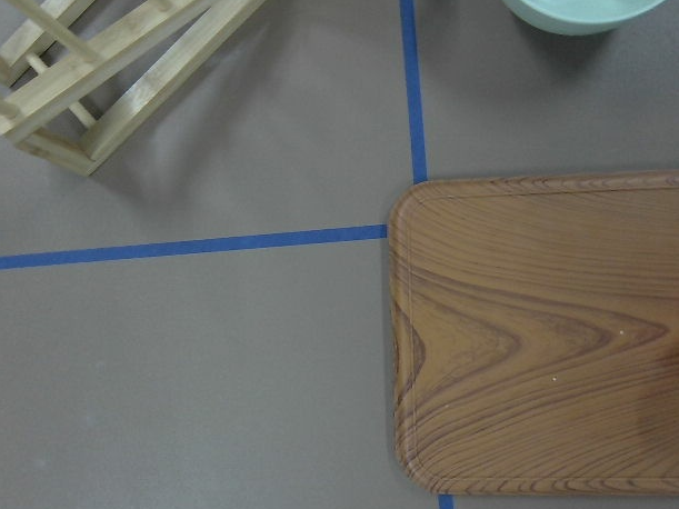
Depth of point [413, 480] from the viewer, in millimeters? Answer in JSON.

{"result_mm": 352}

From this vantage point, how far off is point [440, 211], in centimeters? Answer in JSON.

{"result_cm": 35.9}

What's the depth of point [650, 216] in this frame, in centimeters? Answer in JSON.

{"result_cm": 34.6}

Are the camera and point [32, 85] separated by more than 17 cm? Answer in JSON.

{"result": true}

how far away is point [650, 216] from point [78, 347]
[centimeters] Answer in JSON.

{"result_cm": 41.8}

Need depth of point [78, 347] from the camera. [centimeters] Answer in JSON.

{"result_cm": 38.7}

